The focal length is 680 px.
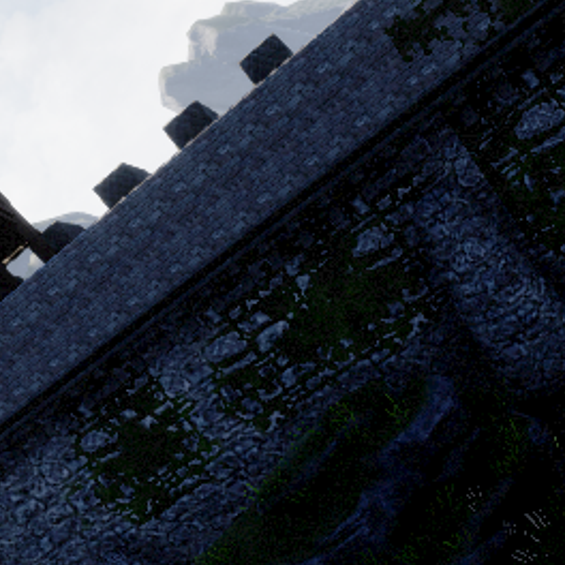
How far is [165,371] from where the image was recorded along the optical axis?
19.6m

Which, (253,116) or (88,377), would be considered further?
(88,377)

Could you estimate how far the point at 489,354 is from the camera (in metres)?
17.4

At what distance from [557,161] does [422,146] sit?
3.34 metres

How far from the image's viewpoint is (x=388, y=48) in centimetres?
1591

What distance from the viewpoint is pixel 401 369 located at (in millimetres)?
18825

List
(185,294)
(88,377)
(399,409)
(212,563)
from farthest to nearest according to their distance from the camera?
1. (88,377)
2. (185,294)
3. (212,563)
4. (399,409)

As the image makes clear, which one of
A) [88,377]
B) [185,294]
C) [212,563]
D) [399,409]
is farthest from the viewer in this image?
[88,377]

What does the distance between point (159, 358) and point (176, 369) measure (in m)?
0.56

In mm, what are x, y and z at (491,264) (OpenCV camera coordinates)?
(5142, -399, 16607)

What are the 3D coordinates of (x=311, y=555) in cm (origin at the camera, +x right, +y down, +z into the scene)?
(62, 582, 1412)

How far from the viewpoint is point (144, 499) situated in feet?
68.9

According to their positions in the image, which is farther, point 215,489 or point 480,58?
point 215,489

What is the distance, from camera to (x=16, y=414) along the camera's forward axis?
19.8m

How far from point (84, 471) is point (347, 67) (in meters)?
13.9

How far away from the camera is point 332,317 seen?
60.9ft

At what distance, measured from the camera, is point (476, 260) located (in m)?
16.7

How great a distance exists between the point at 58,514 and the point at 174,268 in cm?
938

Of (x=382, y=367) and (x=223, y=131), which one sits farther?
(x=382, y=367)

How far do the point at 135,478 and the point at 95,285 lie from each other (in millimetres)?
6353

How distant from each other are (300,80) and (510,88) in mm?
4928

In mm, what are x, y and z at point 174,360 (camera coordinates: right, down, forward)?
(-3017, 2272, 19432)

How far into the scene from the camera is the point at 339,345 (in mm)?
18793
